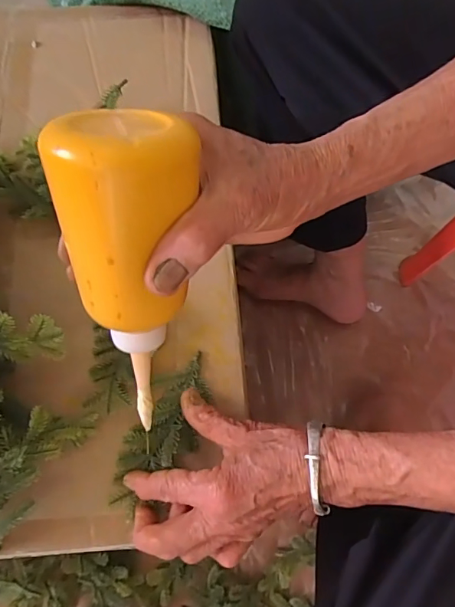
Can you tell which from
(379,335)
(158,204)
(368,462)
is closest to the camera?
(158,204)

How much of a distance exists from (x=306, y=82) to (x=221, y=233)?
10.36 inches

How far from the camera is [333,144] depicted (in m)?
0.25

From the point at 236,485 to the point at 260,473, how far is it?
0.66 inches

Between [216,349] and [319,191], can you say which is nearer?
[319,191]

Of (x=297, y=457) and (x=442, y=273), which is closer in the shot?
(x=297, y=457)

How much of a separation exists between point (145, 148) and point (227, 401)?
0.24m

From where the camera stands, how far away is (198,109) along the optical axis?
476mm

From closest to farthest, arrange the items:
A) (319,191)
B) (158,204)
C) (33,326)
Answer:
1. (158,204)
2. (319,191)
3. (33,326)

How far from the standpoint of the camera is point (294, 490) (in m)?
0.29

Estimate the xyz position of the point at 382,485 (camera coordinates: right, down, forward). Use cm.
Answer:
(9.3, 10.9, 27.9)

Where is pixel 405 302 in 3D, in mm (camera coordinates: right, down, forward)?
(277, -2, 721)

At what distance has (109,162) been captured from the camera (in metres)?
0.17

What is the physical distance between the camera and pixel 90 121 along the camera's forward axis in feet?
0.65

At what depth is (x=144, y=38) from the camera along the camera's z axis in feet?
1.67

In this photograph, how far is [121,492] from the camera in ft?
1.10

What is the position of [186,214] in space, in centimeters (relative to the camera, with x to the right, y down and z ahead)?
(-1.8, -3.8, 20.1)

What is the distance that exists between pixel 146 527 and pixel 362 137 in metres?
0.28

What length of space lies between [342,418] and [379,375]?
0.288 ft

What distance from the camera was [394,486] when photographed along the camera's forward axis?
27.6 centimetres

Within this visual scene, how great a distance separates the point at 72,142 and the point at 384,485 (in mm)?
250

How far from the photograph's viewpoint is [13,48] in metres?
0.50

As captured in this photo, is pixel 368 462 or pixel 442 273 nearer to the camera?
pixel 368 462
